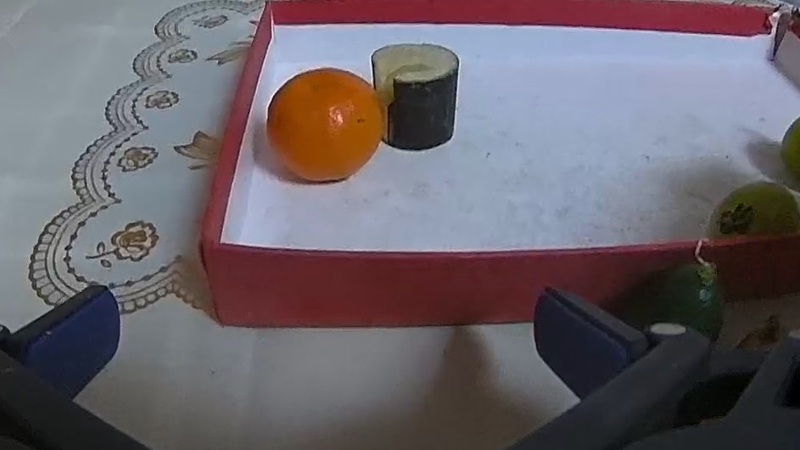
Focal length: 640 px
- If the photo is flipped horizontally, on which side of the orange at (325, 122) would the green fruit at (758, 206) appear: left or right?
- left
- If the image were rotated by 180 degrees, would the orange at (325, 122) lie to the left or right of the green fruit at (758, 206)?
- right
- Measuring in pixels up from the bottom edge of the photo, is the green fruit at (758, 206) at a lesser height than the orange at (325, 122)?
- yes
